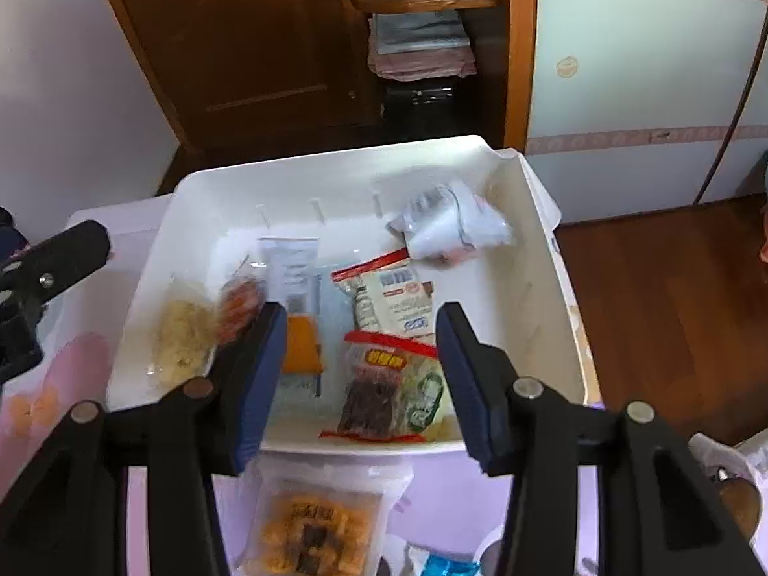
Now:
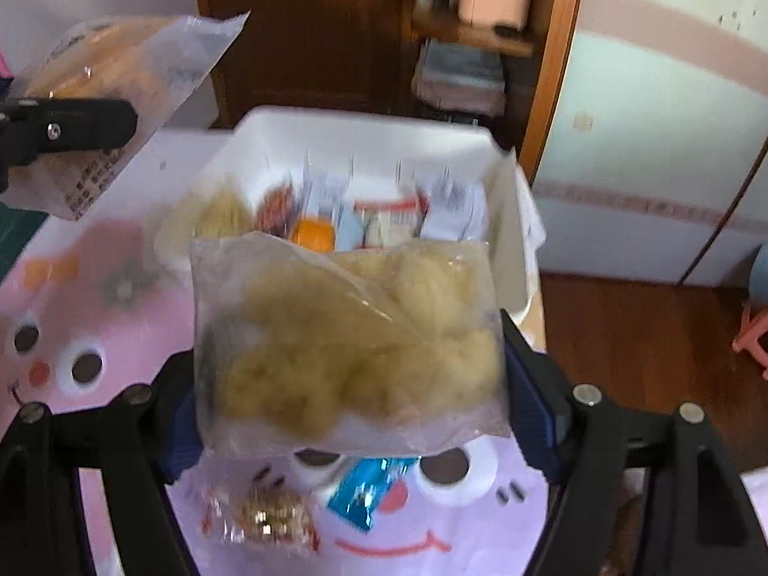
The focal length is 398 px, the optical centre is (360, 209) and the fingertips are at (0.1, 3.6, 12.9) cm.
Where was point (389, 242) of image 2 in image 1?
[387, 316]
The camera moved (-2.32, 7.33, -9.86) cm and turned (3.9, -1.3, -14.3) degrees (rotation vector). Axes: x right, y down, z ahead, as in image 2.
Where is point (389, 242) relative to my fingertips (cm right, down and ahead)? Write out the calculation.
In image 1: (387, 316)
Lens distortion: small
Without the rotation = (387, 316) rotated by (-3.9, 1.3, 14.3) degrees = (365, 350)
Disparity in y = 350 - 242 = 108 px
Pixels from centre = 350 - 209 = 141 px
Depth = (focal length * move down - pixels from centre * move ahead) / disparity = (398 * 7.33 - 141 * (-9.86)) / 108 = (2917.34 - (-1390.26)) / 108 = 4307.6 / 108 = 39.9 cm
Right of the camera = (x - centre x) * depth / focal length = (389 - 360) * 39.9 / 398 = 2.9 cm
Down from the camera = (y - centre y) * depth / focal length = (242 - 209) * 39.9 / 398 = 3.3 cm
Offset = (right, down, depth) - fingertips = (2.9, 3.3, 39.9) - (0.1, 3.6, 12.9) = (2.8, -0.3, 27.0) cm
Between the fingers? no
